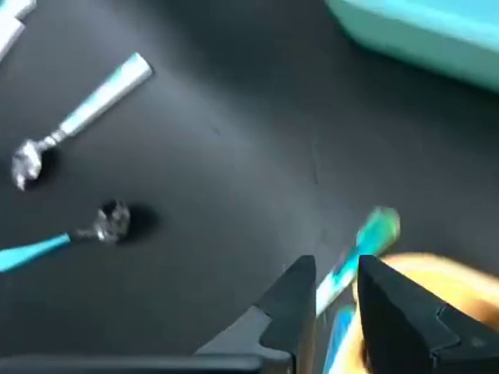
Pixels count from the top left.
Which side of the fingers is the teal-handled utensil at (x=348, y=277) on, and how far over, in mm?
That's 17 millimeters to the right.
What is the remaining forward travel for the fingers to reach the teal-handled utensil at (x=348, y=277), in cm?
13.1 centimeters from the fingertips.
